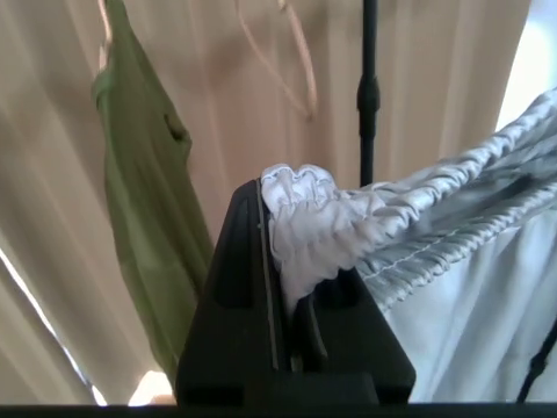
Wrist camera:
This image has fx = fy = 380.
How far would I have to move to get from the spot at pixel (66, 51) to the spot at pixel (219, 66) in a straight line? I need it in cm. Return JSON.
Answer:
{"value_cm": 24.5}
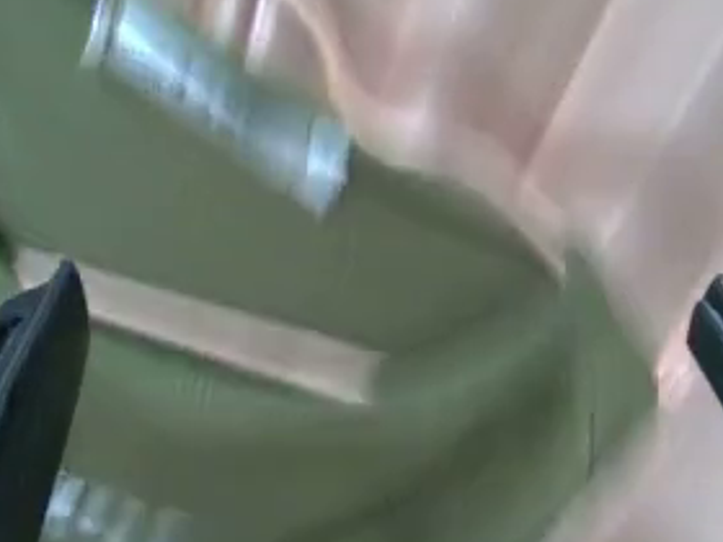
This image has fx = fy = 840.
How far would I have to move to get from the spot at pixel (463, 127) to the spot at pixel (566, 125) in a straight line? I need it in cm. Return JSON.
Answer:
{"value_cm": 7.8}
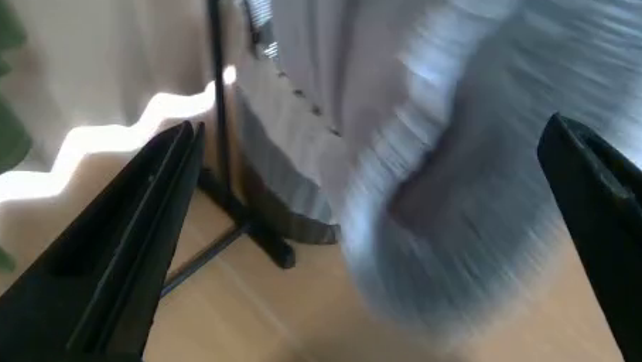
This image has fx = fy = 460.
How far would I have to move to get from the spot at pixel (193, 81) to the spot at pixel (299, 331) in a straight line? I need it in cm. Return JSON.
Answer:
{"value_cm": 54.2}
